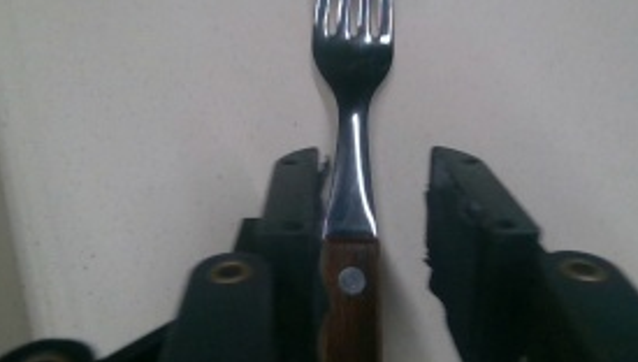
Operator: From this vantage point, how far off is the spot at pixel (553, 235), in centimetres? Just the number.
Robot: 12.7
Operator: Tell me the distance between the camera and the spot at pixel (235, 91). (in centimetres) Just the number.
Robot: 14.1
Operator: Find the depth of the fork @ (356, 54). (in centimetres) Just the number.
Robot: 14.5
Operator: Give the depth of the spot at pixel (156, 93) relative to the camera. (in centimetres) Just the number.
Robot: 14.0
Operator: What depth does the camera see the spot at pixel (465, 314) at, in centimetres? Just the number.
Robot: 8.1
